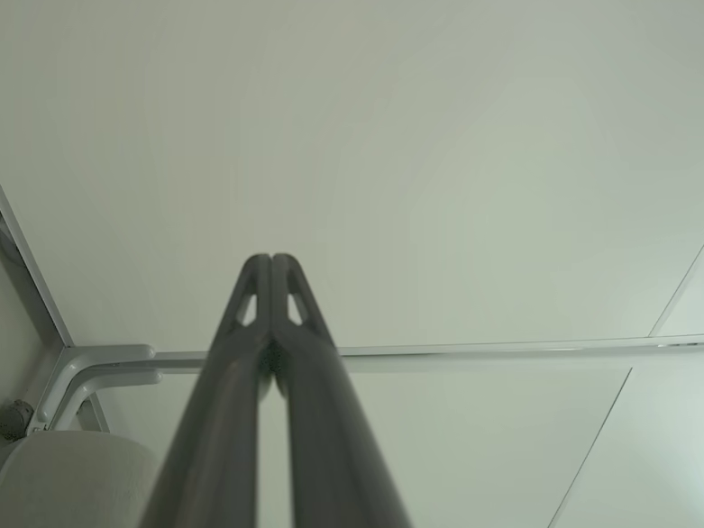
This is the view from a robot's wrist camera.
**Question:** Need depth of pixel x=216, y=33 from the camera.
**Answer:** In camera coordinates, pixel x=216, y=33 has a depth of 53.2 cm.

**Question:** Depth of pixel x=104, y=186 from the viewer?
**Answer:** Seen from the camera, pixel x=104, y=186 lies at a depth of 63.8 cm.

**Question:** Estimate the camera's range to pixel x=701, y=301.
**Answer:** The distance from the camera to pixel x=701, y=301 is 91.9 cm.

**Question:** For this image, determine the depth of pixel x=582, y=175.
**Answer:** From the lens, pixel x=582, y=175 is about 72.4 cm away.

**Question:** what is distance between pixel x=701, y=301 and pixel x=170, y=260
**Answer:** Pixel x=701, y=301 and pixel x=170, y=260 are 99.0 cm apart.

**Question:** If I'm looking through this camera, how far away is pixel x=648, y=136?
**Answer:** Pixel x=648, y=136 lies at roughly 69.4 cm from the camera.

